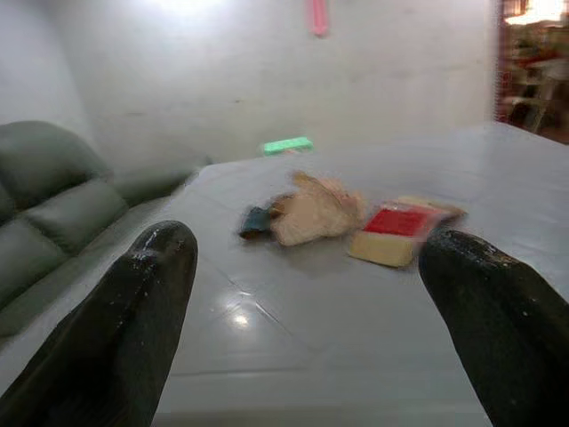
Operator: Compute the depth of the trash at (312, 208) in camera coordinates. Roughly is fine. Tell me briefly.
Robot: That's 0.43 m.
Operator: What's the length of the vector from pixel (215, 298) to the trash at (312, 208)? Roughly is fine. Tell me briefly.
Robot: Roughly 0.15 m in a straight line.
Operator: I'd like to know the distance between pixel (230, 360) and pixel (454, 307). Roughly is fine. Tell me briefly.
Robot: Close to 0.24 m.
Operator: Range to pixel (215, 298)? Roughly is fine. Tell me briefly.
Robot: Depth: 0.37 m.
Operator: Is pixel (460, 221) in excess of 0.74 m from the lens? Answer yes or no.
Robot: no
Operator: camera to pixel (454, 307) distance pls
Roughly is fine. Tell me briefly.
Robot: 0.09 m, roughly.
Operator: Please tell me whether pixel (247, 181) or pixel (337, 252) is farther from the camera. Tell me briefly.
Robot: Pixel (247, 181) is the more distant one.
Operator: Estimate depth: pixel (325, 197). Roughly is fine. Tell me briefly.
Robot: It's about 0.44 m away.
